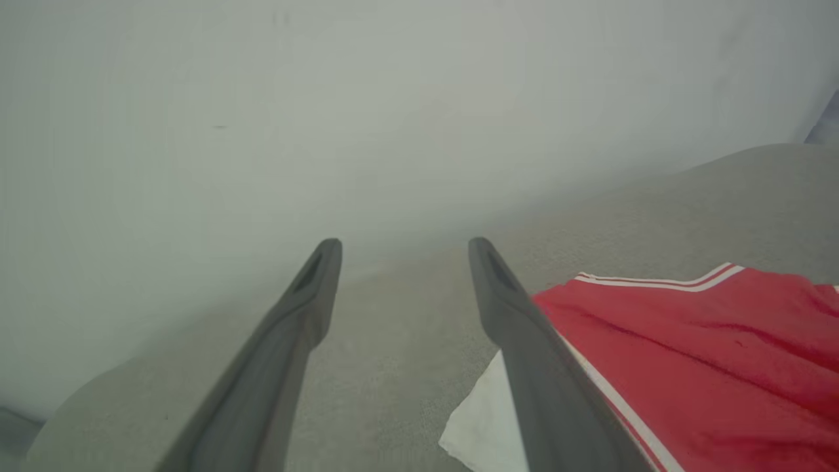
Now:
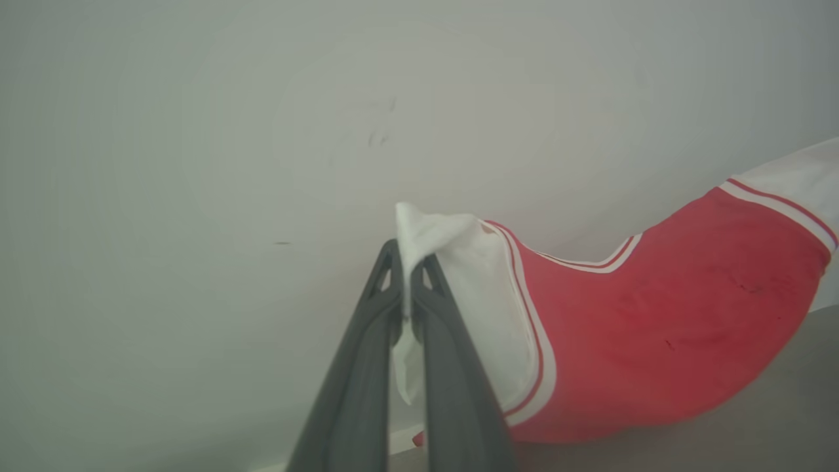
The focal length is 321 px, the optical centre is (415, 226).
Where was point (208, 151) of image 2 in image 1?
[122, 55]
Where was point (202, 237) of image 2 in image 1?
[143, 137]
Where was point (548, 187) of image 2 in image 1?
[444, 52]
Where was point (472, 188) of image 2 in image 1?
[371, 61]
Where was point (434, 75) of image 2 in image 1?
out of view
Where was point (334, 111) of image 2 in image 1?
out of view
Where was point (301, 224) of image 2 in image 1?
[224, 114]
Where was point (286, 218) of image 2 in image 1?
[209, 110]
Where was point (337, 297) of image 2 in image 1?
[275, 177]
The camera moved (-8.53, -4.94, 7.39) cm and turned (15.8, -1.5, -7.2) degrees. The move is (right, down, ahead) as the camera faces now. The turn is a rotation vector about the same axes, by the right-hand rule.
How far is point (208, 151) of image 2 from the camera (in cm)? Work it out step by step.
Match in image 1: (122, 55)
Lens distortion: too large to triangulate
Estimated depth ≈ 29.3 cm
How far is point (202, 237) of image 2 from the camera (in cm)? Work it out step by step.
Match in image 1: (143, 137)
Lens distortion: too large to triangulate
Estimated depth ≈ 32.0 cm
